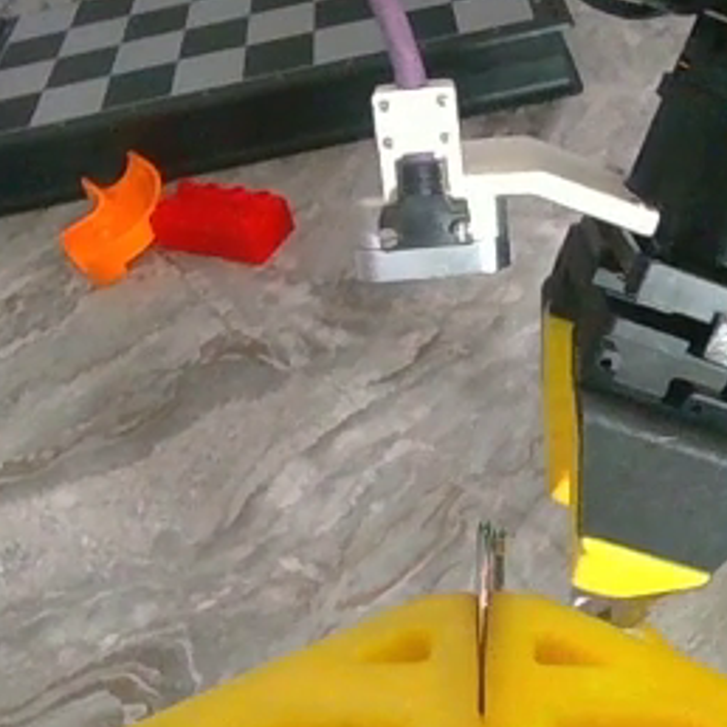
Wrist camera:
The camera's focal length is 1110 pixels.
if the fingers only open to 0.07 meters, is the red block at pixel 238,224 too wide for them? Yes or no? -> No
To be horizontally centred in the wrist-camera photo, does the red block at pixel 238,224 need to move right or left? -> right
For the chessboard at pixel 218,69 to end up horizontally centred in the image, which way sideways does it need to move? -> right
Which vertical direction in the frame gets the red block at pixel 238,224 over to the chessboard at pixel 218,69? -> up
